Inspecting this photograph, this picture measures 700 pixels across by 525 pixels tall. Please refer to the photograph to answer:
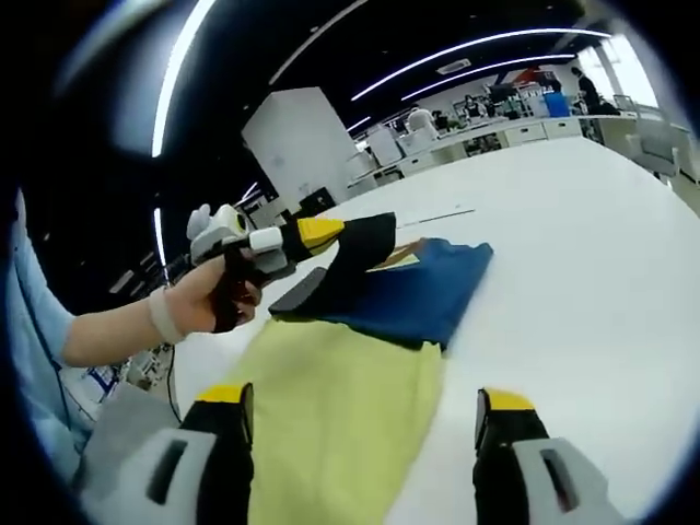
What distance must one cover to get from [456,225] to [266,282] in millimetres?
304

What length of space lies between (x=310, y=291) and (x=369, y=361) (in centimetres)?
23.1

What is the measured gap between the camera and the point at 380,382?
0.603 ft

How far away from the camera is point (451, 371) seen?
16.0cm

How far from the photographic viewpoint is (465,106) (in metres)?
4.252

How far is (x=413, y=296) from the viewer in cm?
25.2

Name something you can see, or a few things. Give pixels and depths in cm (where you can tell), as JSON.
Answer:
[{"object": "wide white bench", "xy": [592, 230]}, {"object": "brown collar", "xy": [406, 251], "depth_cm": 35.9}]

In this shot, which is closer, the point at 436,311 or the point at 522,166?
the point at 436,311

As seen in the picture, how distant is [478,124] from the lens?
150.63 inches

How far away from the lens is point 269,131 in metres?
2.673

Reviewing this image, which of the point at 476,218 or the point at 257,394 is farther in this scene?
the point at 476,218

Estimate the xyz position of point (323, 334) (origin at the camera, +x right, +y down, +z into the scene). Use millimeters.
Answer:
(-50, 70, 290)

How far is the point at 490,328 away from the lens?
171 mm

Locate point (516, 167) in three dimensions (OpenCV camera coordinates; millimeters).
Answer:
(409, -296, 455)

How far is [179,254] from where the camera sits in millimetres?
4316

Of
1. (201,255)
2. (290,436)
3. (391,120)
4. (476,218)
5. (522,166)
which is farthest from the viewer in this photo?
(391,120)

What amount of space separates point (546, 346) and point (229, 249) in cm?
29.2

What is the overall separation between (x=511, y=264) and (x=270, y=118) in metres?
3.566
